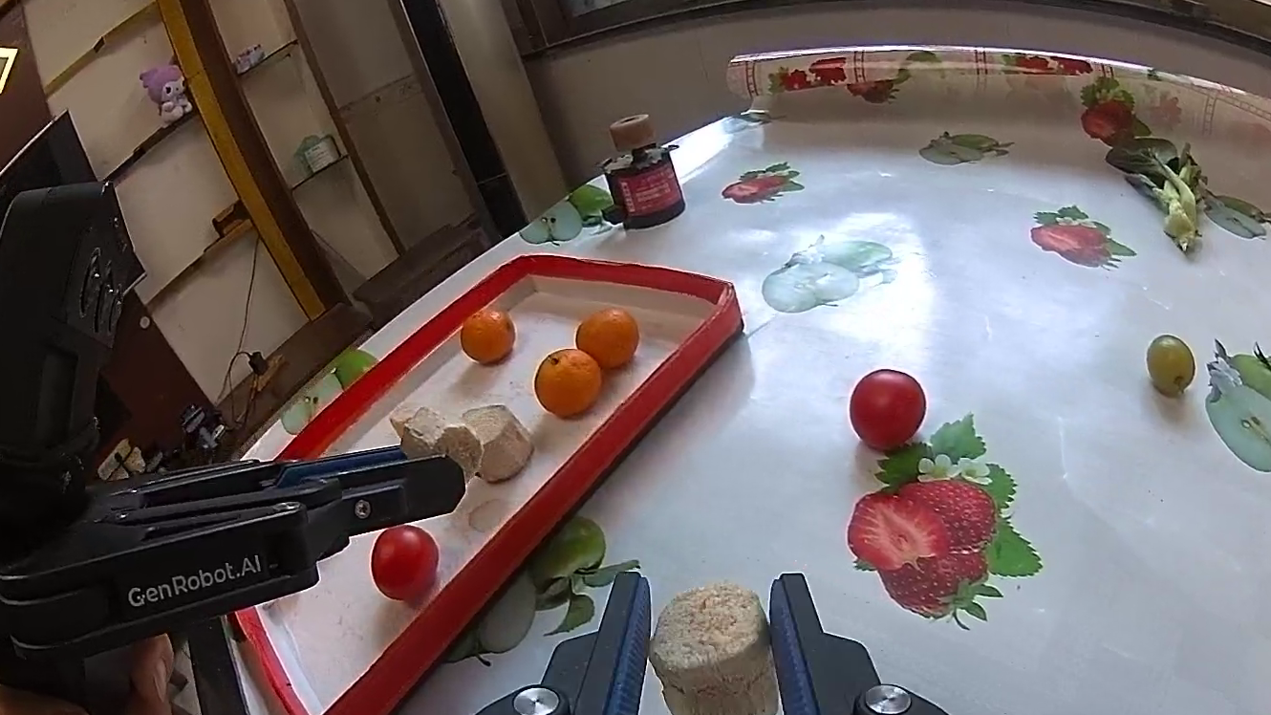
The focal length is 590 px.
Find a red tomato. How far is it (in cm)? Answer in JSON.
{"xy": [887, 407], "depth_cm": 22.8}
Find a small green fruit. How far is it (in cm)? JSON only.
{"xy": [1171, 364], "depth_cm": 20.7}
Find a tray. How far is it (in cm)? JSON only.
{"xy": [586, 460], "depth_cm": 24.7}
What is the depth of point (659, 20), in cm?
144.1
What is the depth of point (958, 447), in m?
0.232
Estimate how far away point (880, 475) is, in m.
0.233
